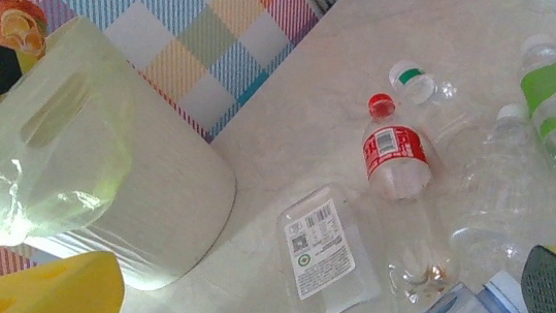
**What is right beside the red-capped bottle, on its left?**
A clear plastic container with a white label is next to it.

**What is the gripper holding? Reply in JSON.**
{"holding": null}

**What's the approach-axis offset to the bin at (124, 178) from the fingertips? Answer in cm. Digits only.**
28.8

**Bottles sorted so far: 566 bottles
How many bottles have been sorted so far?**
So far, 566 bottles have been sorted.

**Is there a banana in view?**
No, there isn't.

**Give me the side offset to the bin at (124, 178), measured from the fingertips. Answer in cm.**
20.7 left

